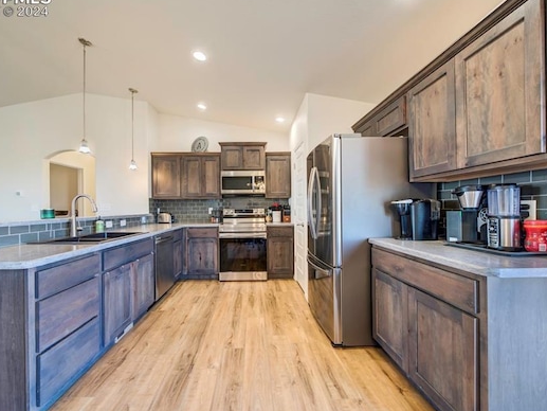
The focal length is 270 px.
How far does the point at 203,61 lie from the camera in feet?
9.47

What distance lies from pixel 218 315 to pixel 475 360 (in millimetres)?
2252

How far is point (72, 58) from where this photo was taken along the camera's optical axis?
10.7 ft

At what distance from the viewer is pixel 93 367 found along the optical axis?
190 centimetres

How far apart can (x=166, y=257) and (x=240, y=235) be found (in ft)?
3.86

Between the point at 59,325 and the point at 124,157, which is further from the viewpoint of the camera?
the point at 124,157

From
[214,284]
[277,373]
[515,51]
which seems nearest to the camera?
[515,51]

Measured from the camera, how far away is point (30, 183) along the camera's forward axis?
4592mm

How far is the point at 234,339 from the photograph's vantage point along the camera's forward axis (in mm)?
2349

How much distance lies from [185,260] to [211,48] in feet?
9.88

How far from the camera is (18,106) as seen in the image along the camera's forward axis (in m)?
4.56

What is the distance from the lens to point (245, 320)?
2.75 metres

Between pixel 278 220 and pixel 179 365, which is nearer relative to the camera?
pixel 179 365

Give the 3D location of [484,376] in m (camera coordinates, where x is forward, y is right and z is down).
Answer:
(1.21, 0.88, 0.72)

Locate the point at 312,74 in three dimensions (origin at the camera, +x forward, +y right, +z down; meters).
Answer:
(2.90, 0.40, -1.38)

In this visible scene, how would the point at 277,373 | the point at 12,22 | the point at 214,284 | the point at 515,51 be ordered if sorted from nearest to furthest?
the point at 515,51
the point at 277,373
the point at 12,22
the point at 214,284

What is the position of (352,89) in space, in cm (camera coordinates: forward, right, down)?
(310, 87, -130)

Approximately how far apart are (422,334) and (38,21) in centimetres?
415

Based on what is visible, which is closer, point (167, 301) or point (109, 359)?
point (109, 359)

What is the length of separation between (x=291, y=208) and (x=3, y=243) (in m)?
3.71

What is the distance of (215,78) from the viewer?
3260mm

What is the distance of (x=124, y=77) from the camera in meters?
3.59

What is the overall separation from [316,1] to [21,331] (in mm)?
2663
